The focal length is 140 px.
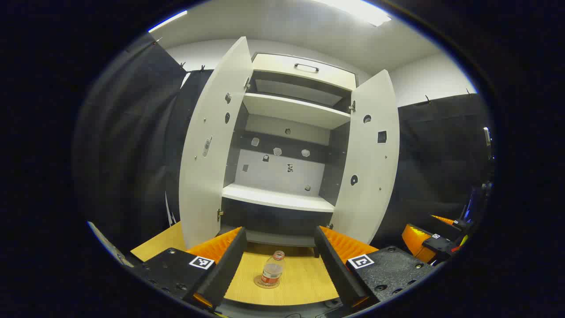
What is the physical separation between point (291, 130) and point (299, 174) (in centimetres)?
28.5

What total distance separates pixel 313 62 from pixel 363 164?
579mm

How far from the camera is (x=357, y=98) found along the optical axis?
1.583ft

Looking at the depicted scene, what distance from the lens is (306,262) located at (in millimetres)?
499

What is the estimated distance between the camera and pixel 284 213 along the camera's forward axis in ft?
2.42

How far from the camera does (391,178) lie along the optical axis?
263mm

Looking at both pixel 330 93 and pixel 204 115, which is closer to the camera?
pixel 204 115

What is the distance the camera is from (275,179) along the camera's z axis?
78.3 cm

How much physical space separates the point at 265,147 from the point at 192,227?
23.66 inches

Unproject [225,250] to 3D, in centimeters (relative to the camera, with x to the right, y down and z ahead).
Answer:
(-4.7, 8.5, 8.9)

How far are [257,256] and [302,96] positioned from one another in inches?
38.74

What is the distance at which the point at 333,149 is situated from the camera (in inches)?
28.21

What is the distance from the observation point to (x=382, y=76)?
0.30m

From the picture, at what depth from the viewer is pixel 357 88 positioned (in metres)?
0.48

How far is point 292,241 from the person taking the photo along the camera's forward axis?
54.9 centimetres

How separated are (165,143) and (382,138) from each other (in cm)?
122.6

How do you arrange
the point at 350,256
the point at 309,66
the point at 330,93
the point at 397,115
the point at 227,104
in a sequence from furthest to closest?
the point at 330,93
the point at 309,66
the point at 227,104
the point at 397,115
the point at 350,256

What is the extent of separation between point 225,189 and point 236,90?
0.45 metres

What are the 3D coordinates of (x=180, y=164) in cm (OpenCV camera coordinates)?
(-75.8, 2.7, 85.6)

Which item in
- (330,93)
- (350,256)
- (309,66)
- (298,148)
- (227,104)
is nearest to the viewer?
(350,256)

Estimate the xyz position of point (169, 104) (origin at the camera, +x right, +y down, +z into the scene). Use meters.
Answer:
(-0.859, -0.494, 0.737)

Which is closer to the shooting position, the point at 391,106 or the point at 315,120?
the point at 391,106

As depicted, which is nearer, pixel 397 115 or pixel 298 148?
pixel 397 115
